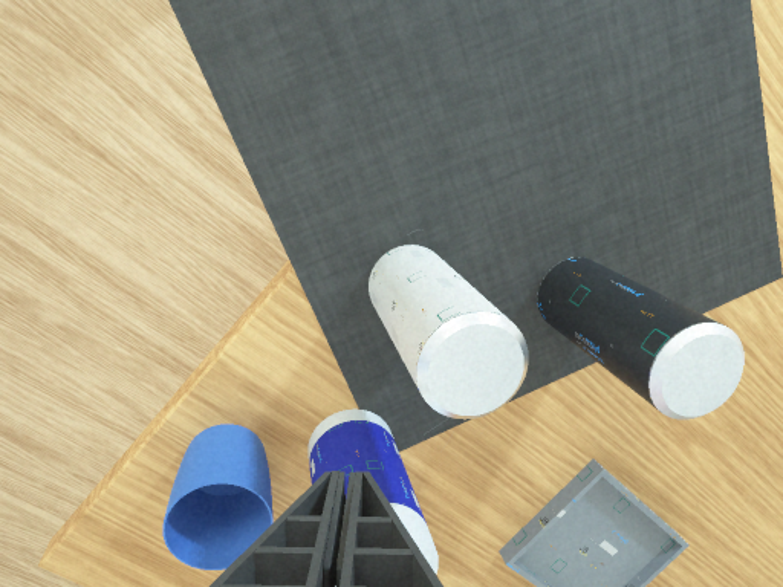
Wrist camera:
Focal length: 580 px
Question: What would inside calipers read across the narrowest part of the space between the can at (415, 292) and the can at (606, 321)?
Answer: 6.6 cm

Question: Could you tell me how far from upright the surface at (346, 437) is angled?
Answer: 0°

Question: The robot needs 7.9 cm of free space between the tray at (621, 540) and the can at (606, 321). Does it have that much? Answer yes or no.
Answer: Yes

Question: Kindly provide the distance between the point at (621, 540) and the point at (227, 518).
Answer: 32.8 cm

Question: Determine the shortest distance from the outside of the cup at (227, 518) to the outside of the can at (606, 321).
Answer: 20.7 cm

